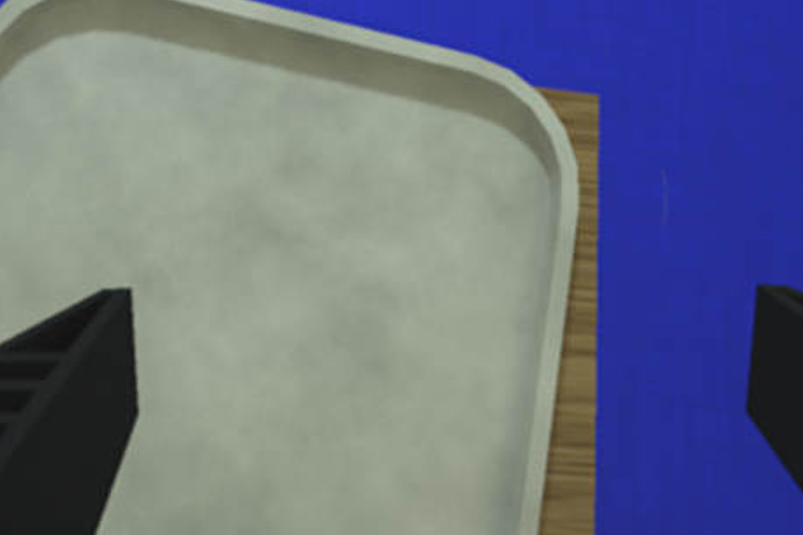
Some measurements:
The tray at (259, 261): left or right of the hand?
left
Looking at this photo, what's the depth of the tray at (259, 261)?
39.5 cm
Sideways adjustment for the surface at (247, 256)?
left by 5.2 cm
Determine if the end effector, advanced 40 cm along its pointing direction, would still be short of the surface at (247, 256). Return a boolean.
false
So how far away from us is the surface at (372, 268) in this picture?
40.2 cm
